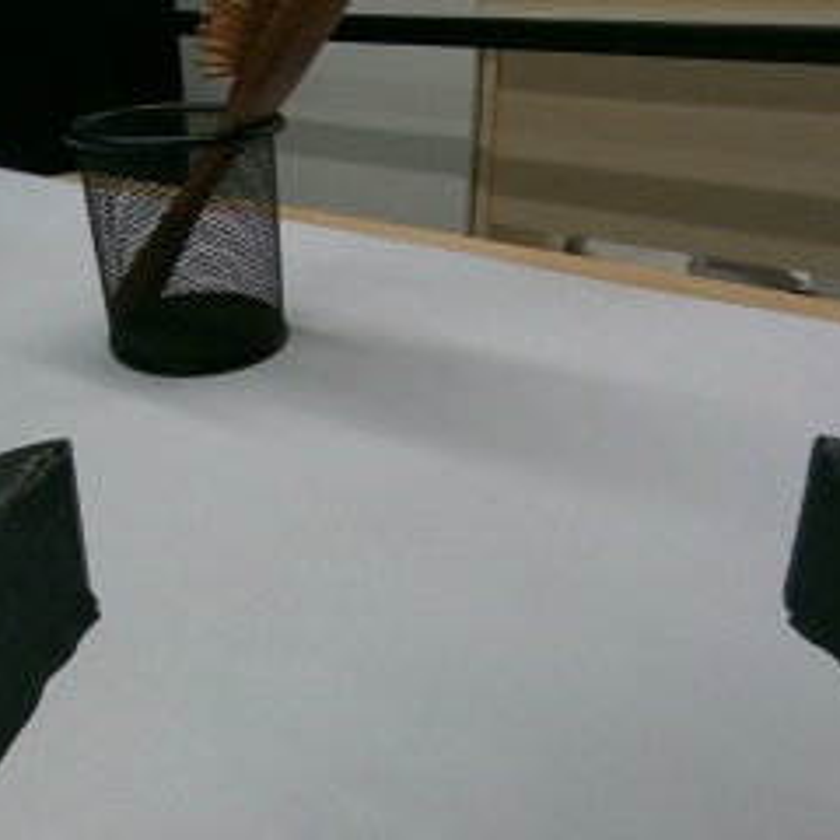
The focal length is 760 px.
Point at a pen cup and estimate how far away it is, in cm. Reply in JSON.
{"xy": [197, 323], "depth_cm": 32.0}
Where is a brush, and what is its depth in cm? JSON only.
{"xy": [264, 36], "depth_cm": 27.1}
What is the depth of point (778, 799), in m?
0.160
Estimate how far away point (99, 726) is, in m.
0.176
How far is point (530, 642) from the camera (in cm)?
19.8
